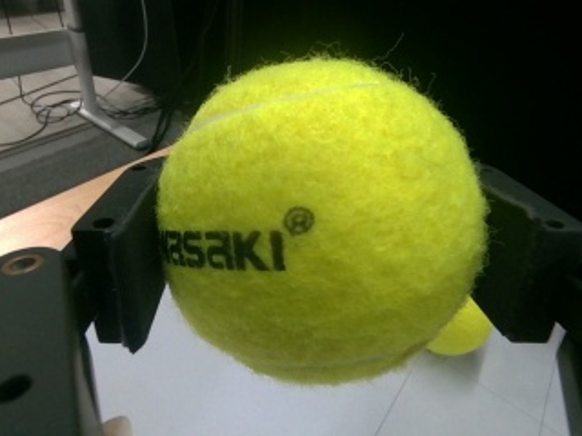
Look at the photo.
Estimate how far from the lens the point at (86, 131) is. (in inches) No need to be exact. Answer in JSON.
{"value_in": 71}
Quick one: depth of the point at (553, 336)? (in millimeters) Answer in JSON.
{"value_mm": 357}
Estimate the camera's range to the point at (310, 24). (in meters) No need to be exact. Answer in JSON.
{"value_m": 1.27}
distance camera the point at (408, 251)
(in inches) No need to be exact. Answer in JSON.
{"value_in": 3}
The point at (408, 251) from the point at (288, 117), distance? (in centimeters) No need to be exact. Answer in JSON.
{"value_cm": 3}
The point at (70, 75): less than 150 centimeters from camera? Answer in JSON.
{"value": false}
